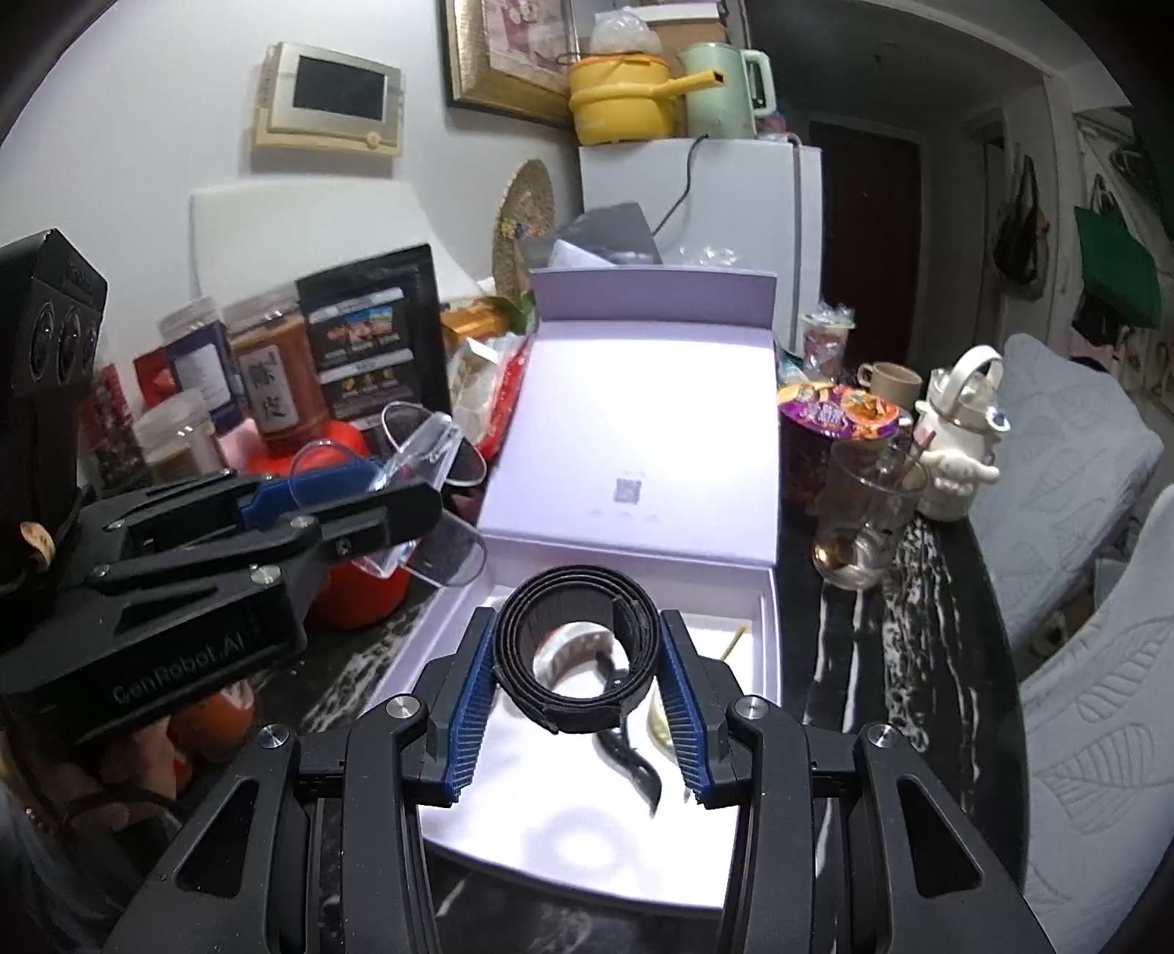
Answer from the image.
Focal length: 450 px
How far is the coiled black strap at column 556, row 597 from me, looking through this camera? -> About 11.6 cm from the camera.
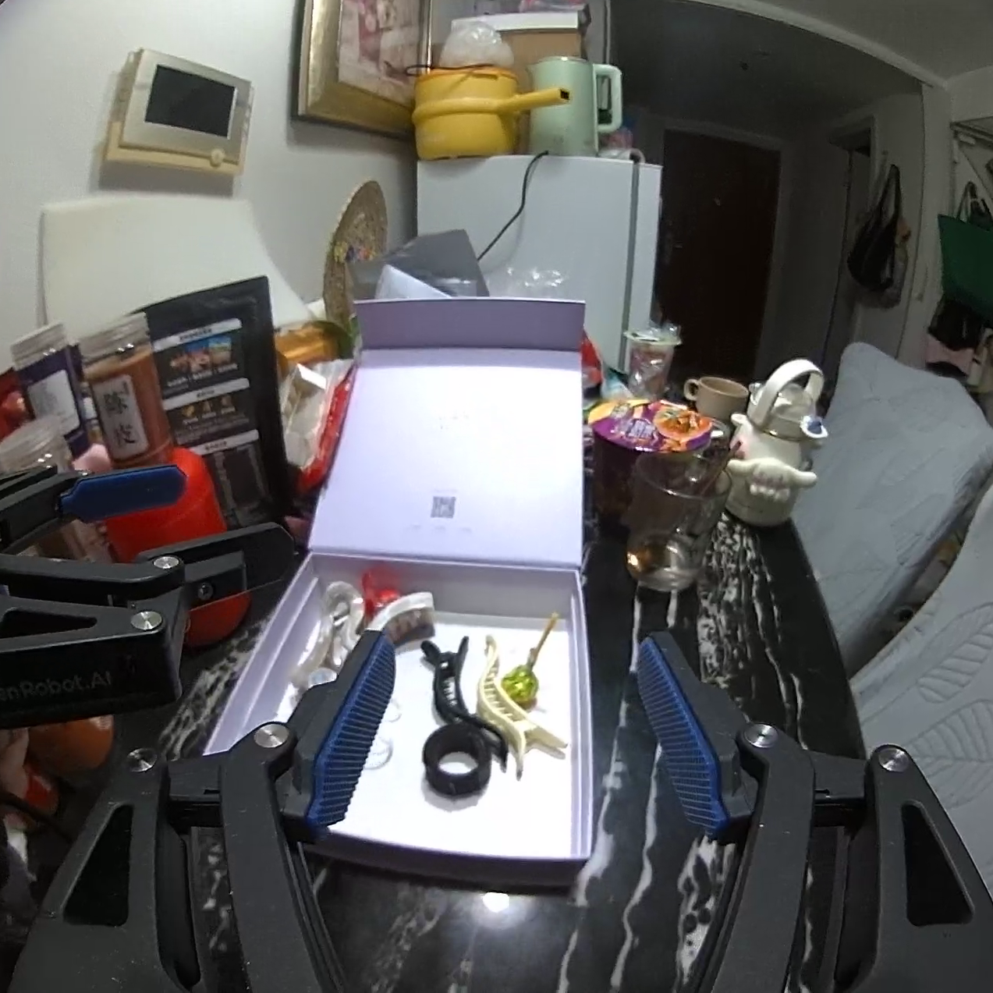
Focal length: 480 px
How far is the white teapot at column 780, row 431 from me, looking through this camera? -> About 44.9 cm from the camera.
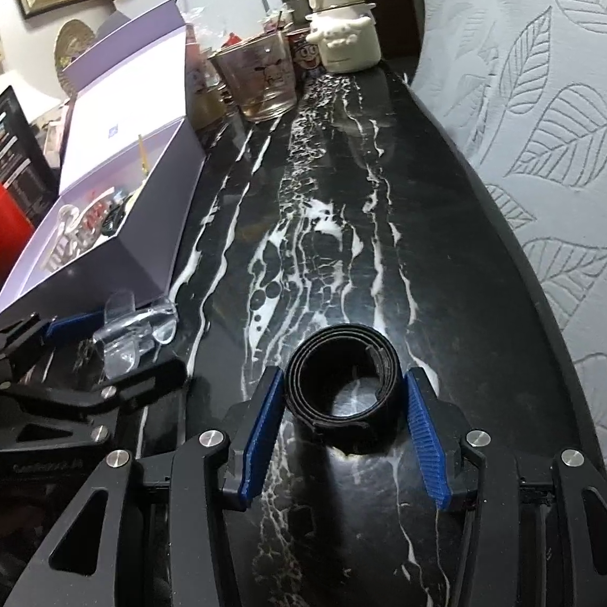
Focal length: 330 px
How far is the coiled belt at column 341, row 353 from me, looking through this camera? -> About 12.9 cm from the camera.
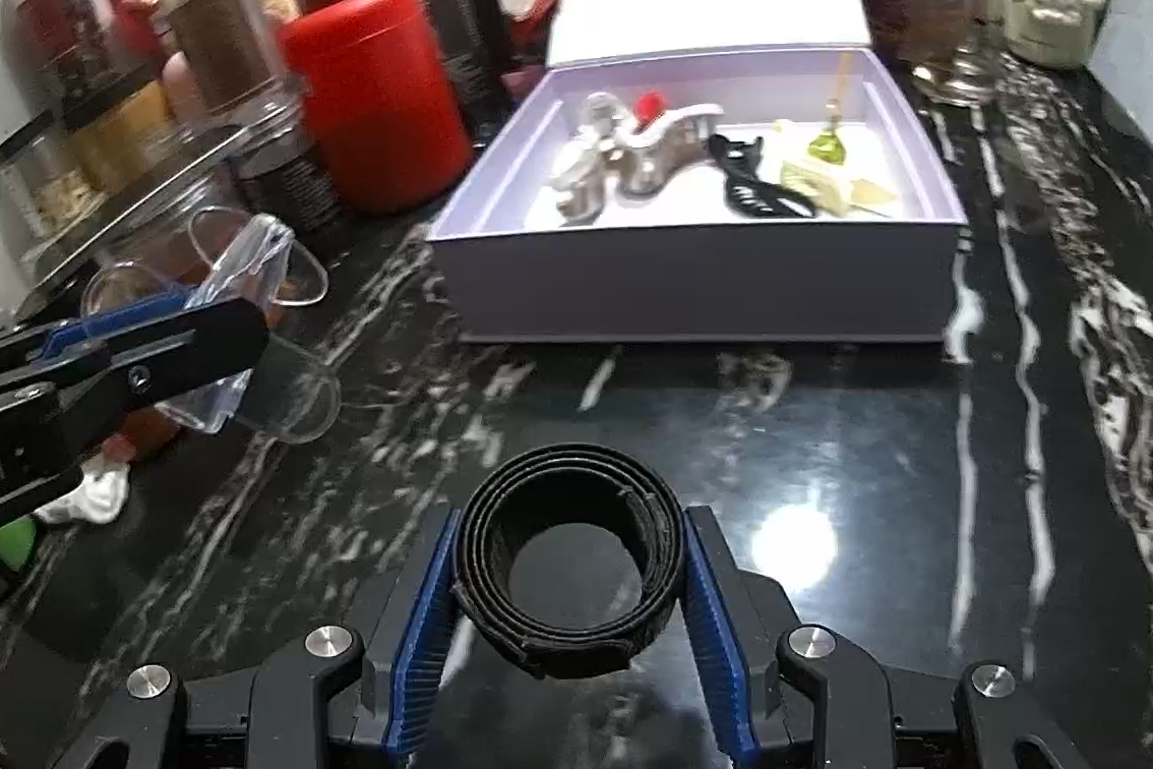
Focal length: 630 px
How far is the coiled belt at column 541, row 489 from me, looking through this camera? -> About 11.6 cm from the camera.
